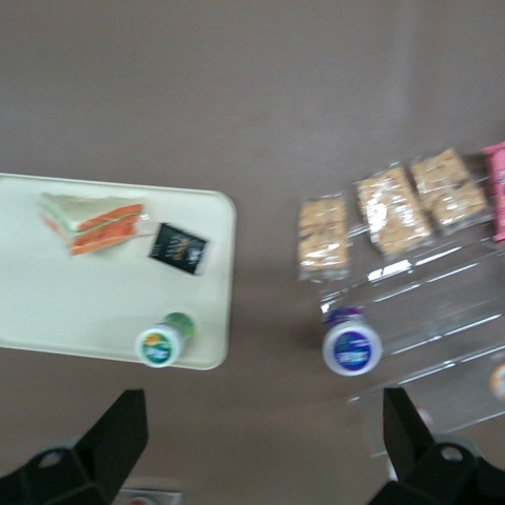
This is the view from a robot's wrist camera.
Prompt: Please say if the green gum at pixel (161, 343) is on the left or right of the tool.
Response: Left

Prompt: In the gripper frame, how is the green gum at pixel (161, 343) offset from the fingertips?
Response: Left 0.163 m, down 0.110 m, forward 0.355 m

